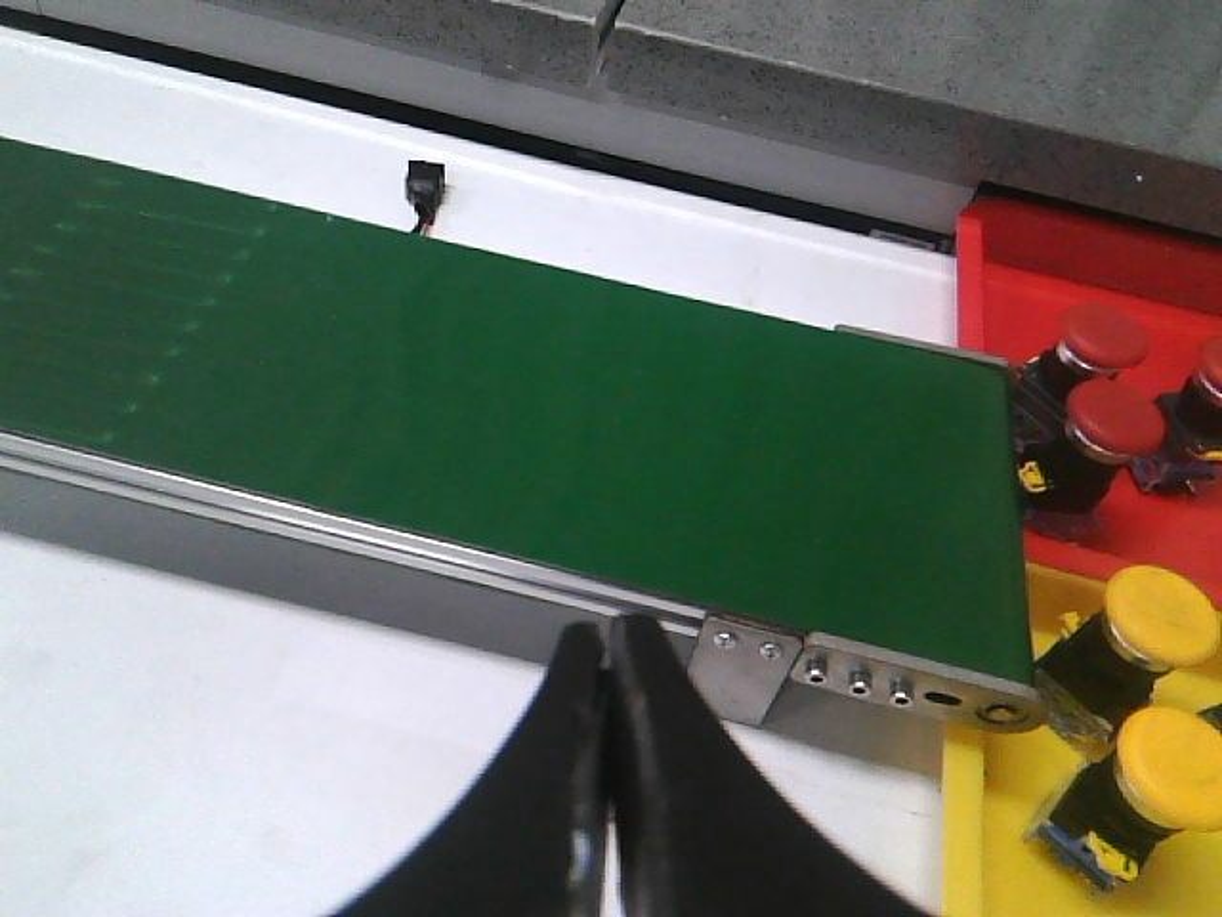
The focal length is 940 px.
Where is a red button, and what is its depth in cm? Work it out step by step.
Pixel: (1104, 339)
Endpoints: (1064, 337), (1146, 337)
Size in the image = 1146 - 1064 = 82 px
Physical size: about 3.5 cm
Distance = focal length * physical size / size in the image = 940 * 3.5 / 82 = 40.1 cm
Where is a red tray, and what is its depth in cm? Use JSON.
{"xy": [1033, 258], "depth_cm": 54.3}
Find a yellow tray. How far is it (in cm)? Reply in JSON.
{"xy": [999, 778], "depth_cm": 35.4}
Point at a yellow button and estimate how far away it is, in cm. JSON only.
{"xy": [1165, 619], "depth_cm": 31.6}
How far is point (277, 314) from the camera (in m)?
0.374
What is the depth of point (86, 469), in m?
0.326
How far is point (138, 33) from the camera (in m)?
0.597
